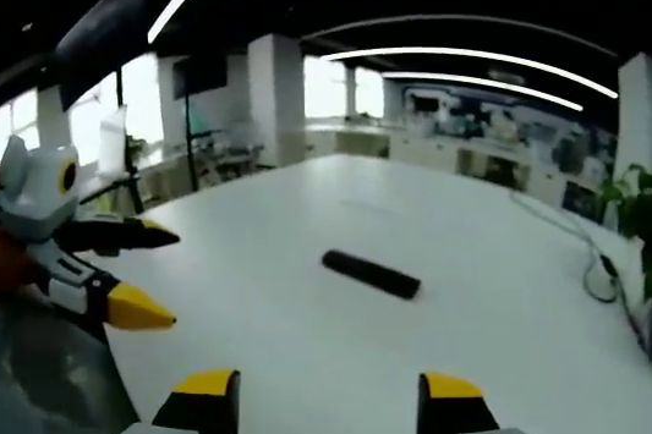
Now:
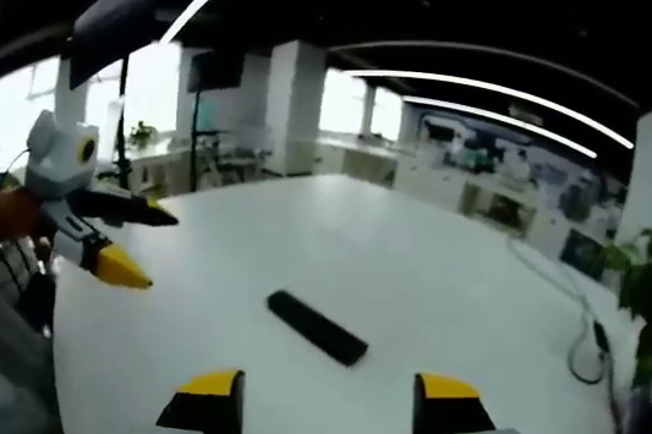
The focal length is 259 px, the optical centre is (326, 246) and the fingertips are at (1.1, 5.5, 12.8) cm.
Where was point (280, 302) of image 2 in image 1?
[334, 260]
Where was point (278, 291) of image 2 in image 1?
[329, 252]
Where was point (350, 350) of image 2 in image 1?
[405, 286]
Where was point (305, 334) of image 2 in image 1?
[363, 280]
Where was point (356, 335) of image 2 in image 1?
[405, 277]
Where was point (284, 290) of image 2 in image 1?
[334, 250]
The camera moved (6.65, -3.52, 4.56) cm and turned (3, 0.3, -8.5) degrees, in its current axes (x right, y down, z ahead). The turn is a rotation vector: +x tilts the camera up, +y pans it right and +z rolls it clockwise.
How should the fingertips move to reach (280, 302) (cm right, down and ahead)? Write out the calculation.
Match in image 1: (334, 260)
Lens distortion: small
Without the rotation = (334, 260) rotated by (-3, -0.3, 8.5) degrees = (330, 275)
Parallax in x = 330 − 280 = 50 px
Pixels from centre = 330 − 326 = 4 px
Depth = (focal length × move right − pixels from centre × move ahead) / parallax = (259 × 6.65 − 4 × 4.56) / 50 = (1722.35 − 18.24) / 50 = 1704.11 / 50 = 34.1 cm
Right of the camera ≈ -6.2 cm
Down from the camera ≈ 7.5 cm
Offset = (right, down, depth) − fingertips = (-6.2, 7.5, 34.1) − (1.1, 5.5, 12.8) = (-7.3, 2.0, 21.3) cm
If I closed now, would that point be between the fingertips? no
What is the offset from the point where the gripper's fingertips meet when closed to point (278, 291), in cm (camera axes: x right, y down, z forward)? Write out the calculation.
Match in image 1: (329, 252)
Lens distortion: small
Without the rotation = (329, 252) rotated by (-3, -0.3, 8.5) degrees = (326, 266)
Parallax in x = 326 − 278 = 48 px
Pixels from centre = 326 − 326 = 0 px
Depth = (focal length × move right − pixels from centre × move ahead) / parallax = (259 × 6.65 − 0 × 4.56) / 48 = (1722.35 − 0) / 48 = 1722.35 / 48 = 35.9 cm
Right of the camera ≈ -6.9 cm
Down from the camera ≈ 6.3 cm
Offset = (right, down, depth) − fingertips = (-6.9, 6.3, 35.9) − (1.1, 5.5, 12.8) = (-8.0, 0.8, 23.1) cm
If I closed now, would that point be between the fingertips? no
